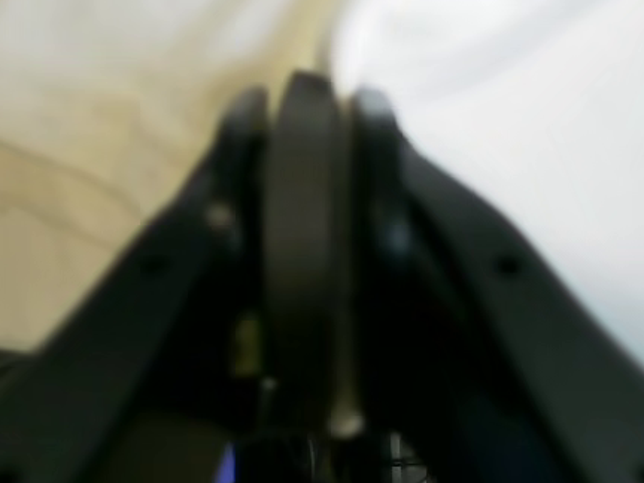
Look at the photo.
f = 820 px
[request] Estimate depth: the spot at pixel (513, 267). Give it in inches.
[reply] 3.2
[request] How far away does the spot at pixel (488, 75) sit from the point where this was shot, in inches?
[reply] 5.3
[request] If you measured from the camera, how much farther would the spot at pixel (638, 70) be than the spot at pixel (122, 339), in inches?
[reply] 2.4
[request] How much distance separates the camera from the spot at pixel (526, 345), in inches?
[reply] 2.8
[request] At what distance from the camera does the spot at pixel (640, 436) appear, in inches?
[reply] 2.4
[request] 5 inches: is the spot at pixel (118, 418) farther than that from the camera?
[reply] no
